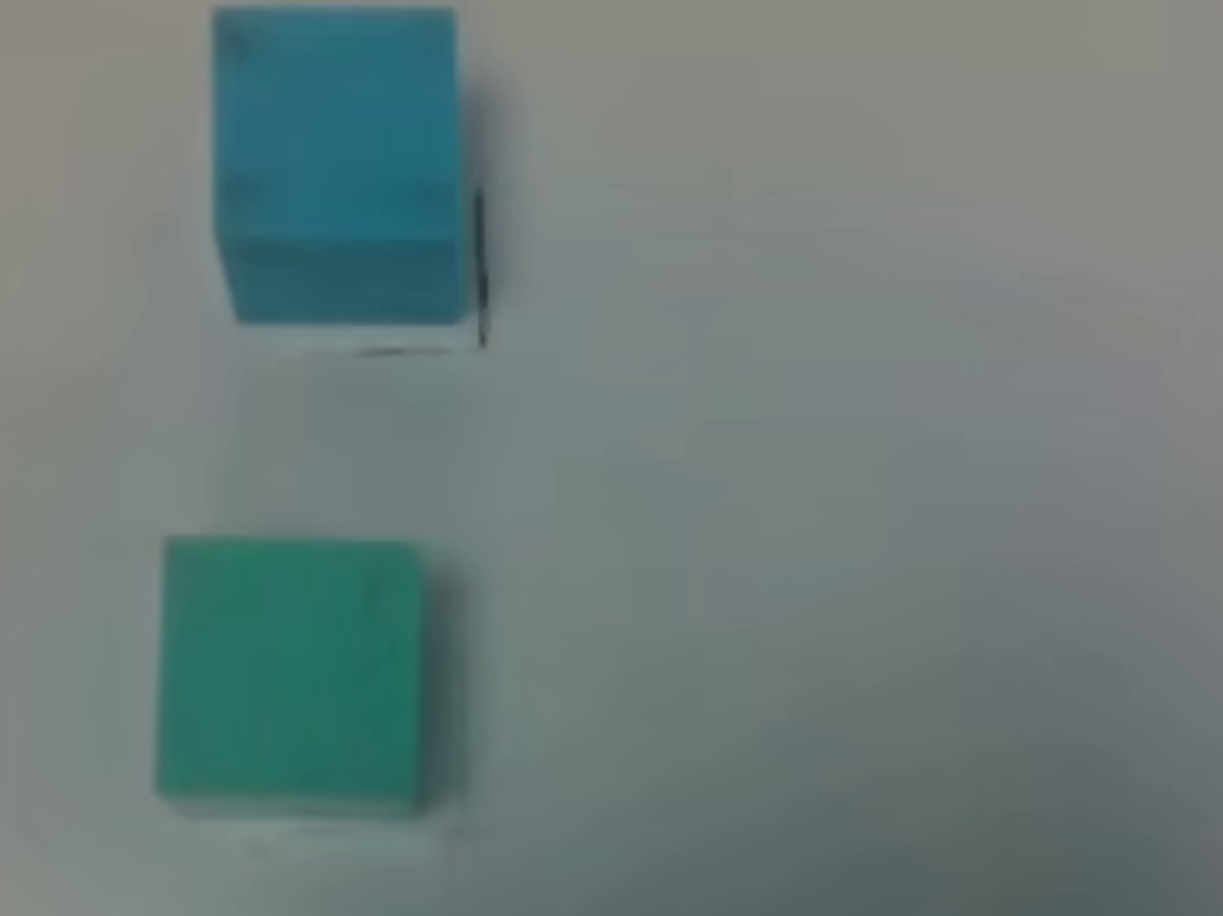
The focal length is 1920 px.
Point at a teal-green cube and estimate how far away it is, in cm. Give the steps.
Position in the image: (289, 635)
Edge pixels: (288, 806), (297, 540)
Size in pixels = sqrt((297 - 288)^2 + (806 - 540)^2) = 266 px
Physical size: about 4.1 cm
Depth = focal length * physical size / size in pixels = 1920 * 4.1 / 266 = 29.6 cm
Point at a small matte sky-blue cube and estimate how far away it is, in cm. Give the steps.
Position in the image: (340, 96)
Edge pixels: (215, 168), (462, 163)
Size in pixels = sqrt((462 - 215)^2 + (168 - 163)^2) = 247 px
Physical size: about 3.9 cm
Depth = focal length * physical size / size in pixels = 1920 * 3.9 / 247 = 30.3 cm
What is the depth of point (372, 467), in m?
0.342
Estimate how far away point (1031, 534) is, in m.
0.352
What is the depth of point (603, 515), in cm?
34.5
